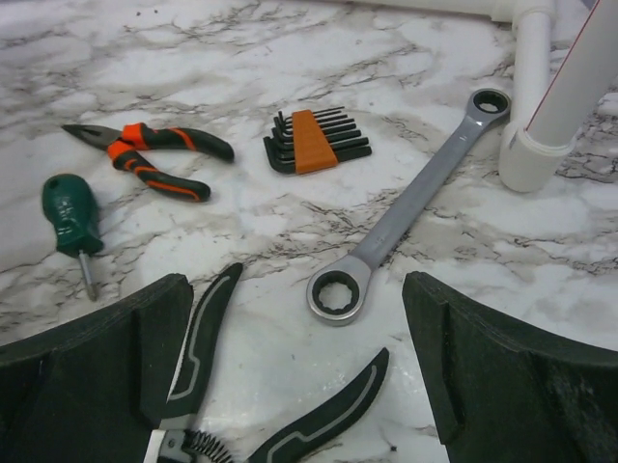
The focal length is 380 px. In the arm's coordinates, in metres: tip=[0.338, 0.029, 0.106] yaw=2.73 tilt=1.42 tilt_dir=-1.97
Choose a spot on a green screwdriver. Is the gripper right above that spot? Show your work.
Green screwdriver: pixel (70, 203)
Going straight down, the gripper lands at: (315, 345)
Offset right in the image ≈ -0.163 m
Offset up in the image ≈ 0.091 m
Image right, in the arm's axes = (cos(yaw), sin(yaw)) = (cos(2.73), sin(2.73)) = (-0.916, 0.400)
Image up, in the arm's axes = (-sin(yaw), cos(yaw)) = (-0.400, -0.916)
Move = offset right × image right + offset up × image up = -0.163 × (-0.916, 0.400) + 0.091 × (-0.400, -0.916) = (0.113, -0.149) m
Target = tip + move = (0.338, 0.029) + (0.113, -0.149) = (0.451, -0.120) m
Distance to move = √(0.113² + (-0.149)²) = 0.187 m
Lined up (within 0.02 m)? 0.187 ≥ 0.02, so no
